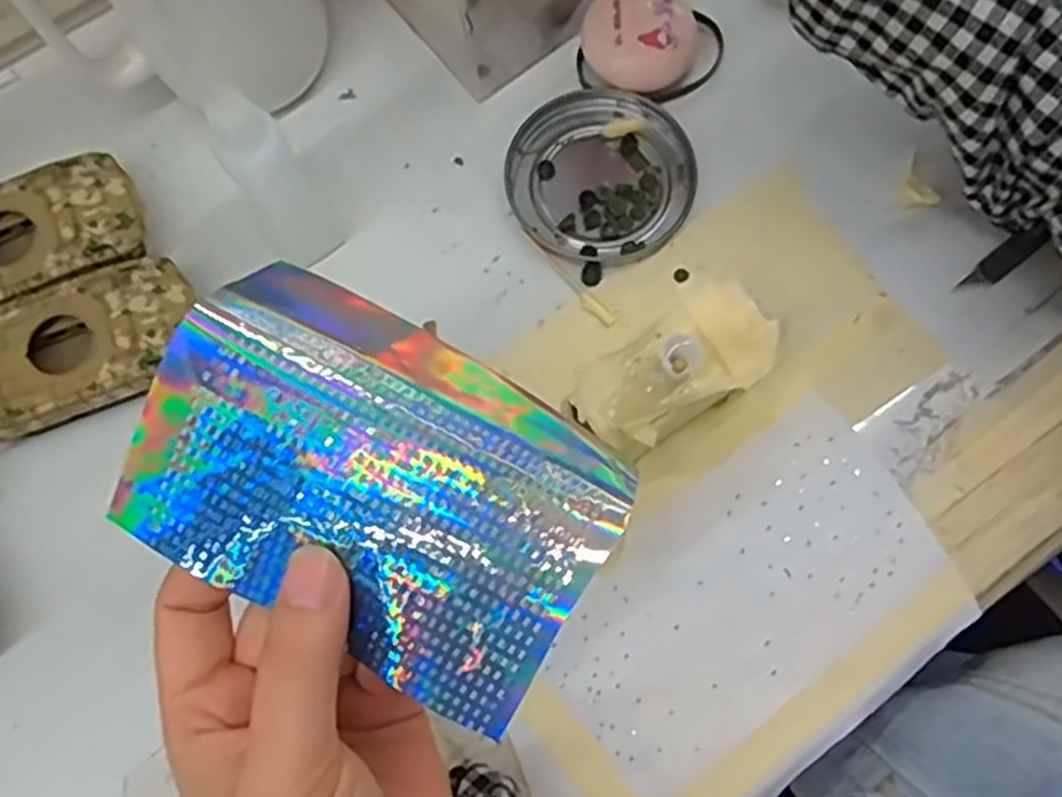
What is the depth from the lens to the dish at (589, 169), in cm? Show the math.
Opposite edges: (503, 177), (697, 177)
Actual span across the view ~ 8.4 cm
Span in pixels = 697 - 503 = 194 px
Focal length ~ 810 px
Distance = focal length * actual span / span in pixels = 810 * 8.4 / 194 = 35.1 cm
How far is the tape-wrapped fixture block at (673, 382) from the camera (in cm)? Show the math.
Opposite edges: (595, 435), (757, 304)
Actual span across the view ~ 8.0 cm
Span in pixels = sqrt((757 - 595)**2 + (435 - 304)**2) = 208 px
Distance = focal length * actual span / span in pixels = 810 * 8.0 / 208 = 31.2 cm
